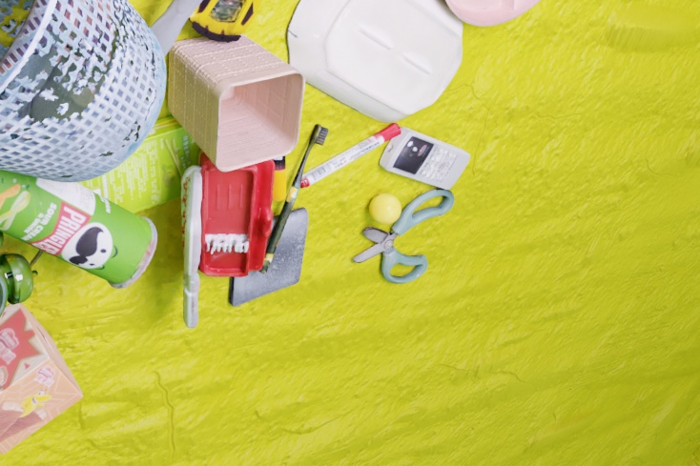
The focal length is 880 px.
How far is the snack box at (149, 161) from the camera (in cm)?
85.7
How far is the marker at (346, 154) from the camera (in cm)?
103.2
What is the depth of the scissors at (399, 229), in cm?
118.3
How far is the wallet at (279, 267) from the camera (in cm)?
104.4
